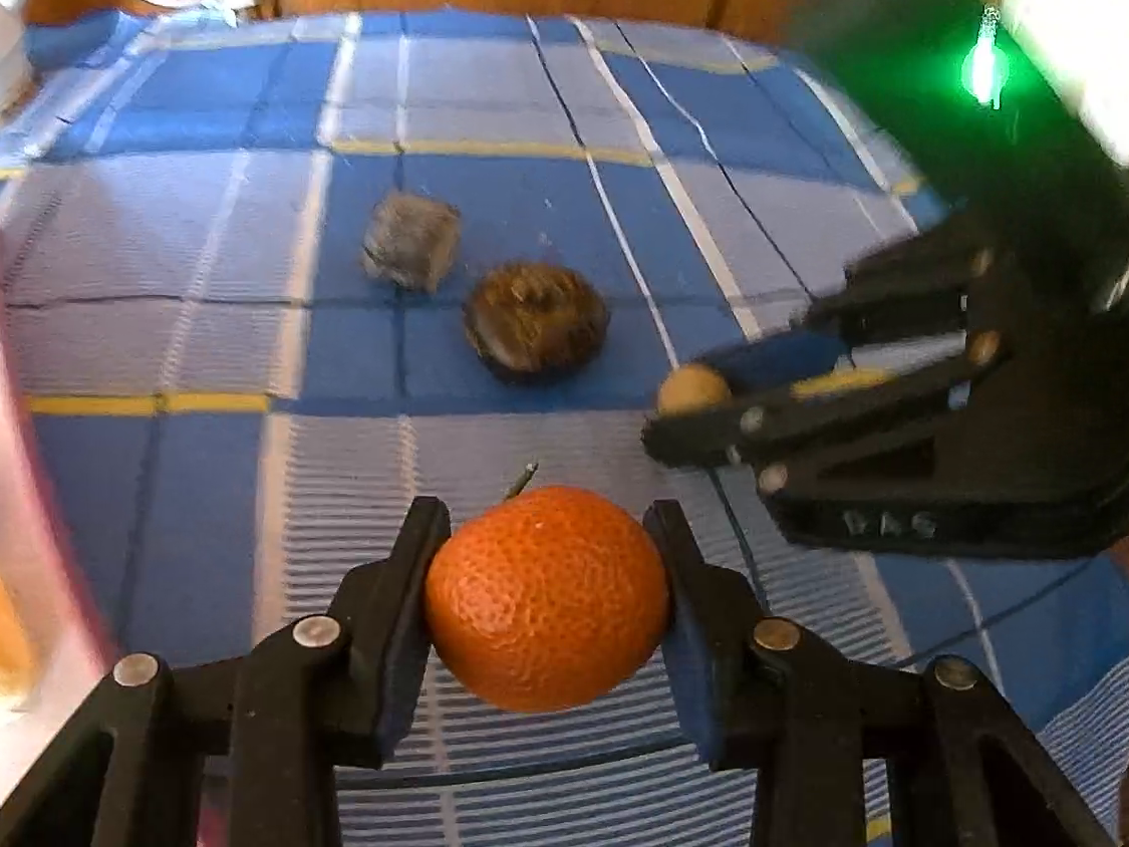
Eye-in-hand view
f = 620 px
Pushing the orange near (x=545, y=597) to the dark brown fruit near (x=534, y=320) moves it, in depth from the camera, farther
Vertical direction of the orange near (x=545, y=597) from the dark brown fruit near (x=534, y=320) in the frame: down
